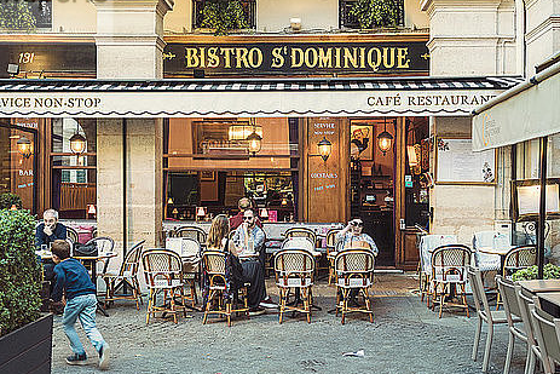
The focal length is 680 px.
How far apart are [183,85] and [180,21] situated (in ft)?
12.0

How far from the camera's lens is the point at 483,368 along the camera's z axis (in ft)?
22.7

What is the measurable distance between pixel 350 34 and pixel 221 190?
447 cm

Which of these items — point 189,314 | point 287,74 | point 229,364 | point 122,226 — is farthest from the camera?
point 287,74

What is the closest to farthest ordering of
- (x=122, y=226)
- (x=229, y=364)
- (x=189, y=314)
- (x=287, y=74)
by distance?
(x=229, y=364) → (x=189, y=314) → (x=122, y=226) → (x=287, y=74)

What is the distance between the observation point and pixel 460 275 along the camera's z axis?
10.1 m

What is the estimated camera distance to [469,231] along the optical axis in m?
11.8

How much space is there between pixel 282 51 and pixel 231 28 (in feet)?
3.92

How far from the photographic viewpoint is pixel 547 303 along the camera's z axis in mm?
6665

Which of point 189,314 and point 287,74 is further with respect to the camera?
point 287,74

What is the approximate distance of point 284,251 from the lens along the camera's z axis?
953 centimetres

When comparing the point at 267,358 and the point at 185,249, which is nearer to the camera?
the point at 267,358

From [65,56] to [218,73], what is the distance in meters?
3.35

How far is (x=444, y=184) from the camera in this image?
11.9 m

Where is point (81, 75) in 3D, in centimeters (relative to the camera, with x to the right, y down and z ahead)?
(-427, -240, 1485)

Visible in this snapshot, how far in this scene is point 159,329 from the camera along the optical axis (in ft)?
29.9

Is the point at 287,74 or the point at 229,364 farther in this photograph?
the point at 287,74

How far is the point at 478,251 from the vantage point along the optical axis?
11.0 meters

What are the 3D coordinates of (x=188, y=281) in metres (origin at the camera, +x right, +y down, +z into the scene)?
(-1.69, 1.74, 12.61)

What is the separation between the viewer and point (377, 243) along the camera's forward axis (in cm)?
1612

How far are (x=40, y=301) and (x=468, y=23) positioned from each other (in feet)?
30.7

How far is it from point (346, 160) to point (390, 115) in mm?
4104

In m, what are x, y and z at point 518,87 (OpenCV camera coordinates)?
(2.21, -0.92, 6.30)
